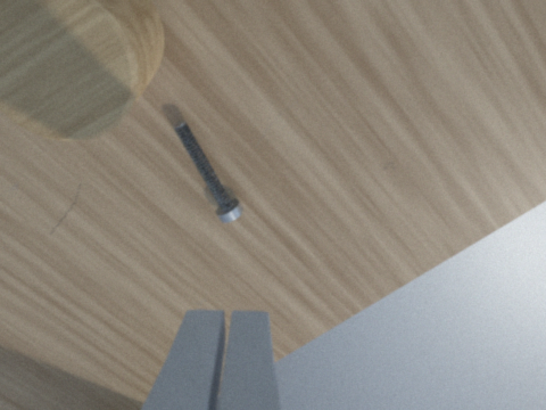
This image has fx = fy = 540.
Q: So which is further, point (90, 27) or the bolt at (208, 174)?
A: the bolt at (208, 174)
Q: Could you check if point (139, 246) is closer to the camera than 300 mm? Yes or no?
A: yes
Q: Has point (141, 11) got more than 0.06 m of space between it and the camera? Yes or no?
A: yes
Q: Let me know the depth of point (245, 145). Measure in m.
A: 0.149 m
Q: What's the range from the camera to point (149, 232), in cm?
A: 16.5 cm
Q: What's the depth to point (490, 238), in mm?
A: 164 mm
